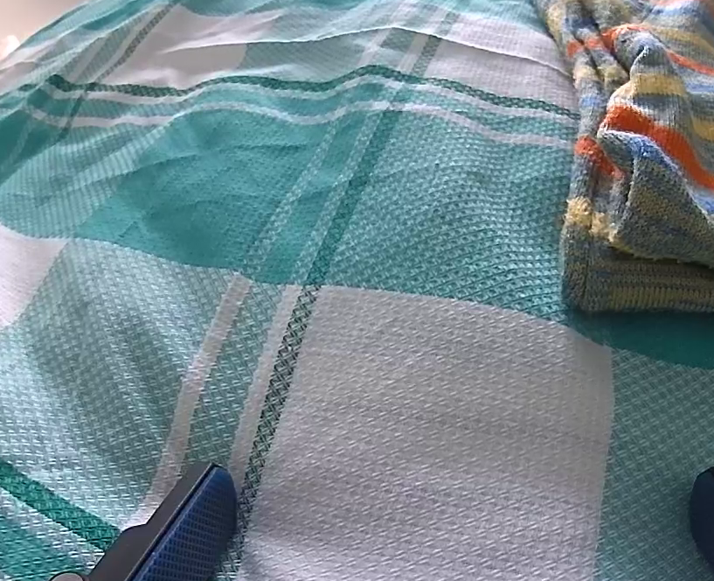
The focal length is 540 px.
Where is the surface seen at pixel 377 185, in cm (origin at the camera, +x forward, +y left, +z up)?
(14.6, -0.5, 2.9)

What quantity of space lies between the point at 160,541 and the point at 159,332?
0.051m

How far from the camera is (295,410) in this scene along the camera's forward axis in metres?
0.099

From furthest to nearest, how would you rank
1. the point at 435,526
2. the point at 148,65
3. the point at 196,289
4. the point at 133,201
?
the point at 148,65 → the point at 133,201 → the point at 196,289 → the point at 435,526

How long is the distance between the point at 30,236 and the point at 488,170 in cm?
14.8

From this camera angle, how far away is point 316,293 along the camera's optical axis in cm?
11.8

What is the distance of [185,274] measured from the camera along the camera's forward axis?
12.9 cm

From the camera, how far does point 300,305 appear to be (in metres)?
0.116

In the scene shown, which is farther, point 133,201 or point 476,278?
point 133,201

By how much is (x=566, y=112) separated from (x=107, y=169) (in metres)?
0.159

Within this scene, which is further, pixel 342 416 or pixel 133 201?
pixel 133 201

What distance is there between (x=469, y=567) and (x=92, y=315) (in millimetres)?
102

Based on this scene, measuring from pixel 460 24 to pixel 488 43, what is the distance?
2.2 cm

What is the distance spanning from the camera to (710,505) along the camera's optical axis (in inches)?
2.83

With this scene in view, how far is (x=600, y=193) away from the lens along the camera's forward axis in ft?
0.367

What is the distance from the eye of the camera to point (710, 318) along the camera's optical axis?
102 mm

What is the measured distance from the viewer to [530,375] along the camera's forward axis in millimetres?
97

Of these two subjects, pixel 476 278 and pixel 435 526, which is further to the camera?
pixel 476 278

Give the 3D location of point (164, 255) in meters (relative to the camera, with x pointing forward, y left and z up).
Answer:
(0.136, 0.051, 0.010)

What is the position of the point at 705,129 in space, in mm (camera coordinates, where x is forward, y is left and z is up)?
(123, -95, 47)

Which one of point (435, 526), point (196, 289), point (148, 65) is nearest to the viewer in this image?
point (435, 526)

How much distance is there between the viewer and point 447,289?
0.114 m
